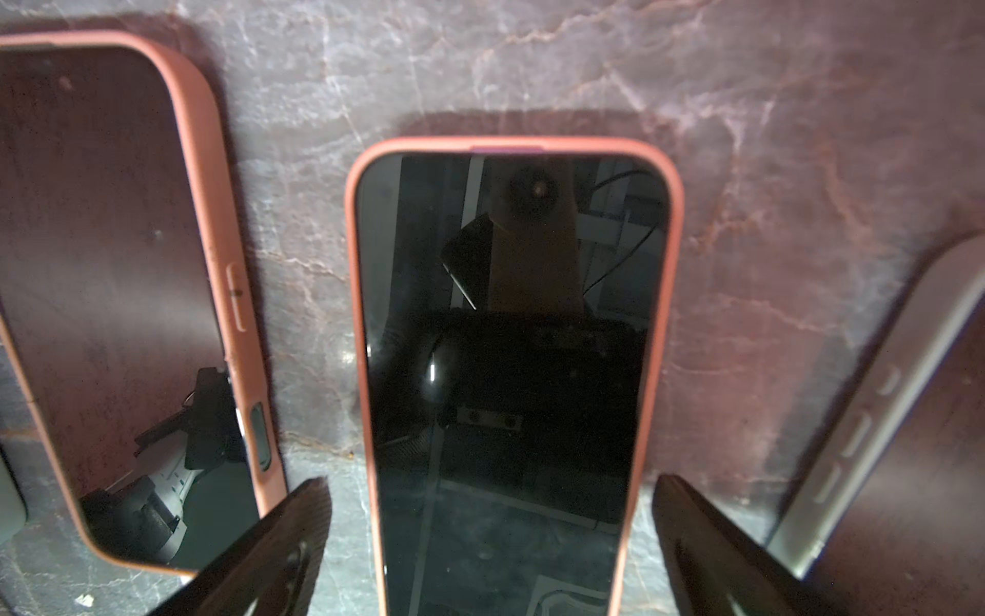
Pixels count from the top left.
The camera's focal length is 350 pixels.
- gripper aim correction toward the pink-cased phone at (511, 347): 0.2 in right / 1.5 in up
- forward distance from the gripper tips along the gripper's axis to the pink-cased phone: 0.5 in
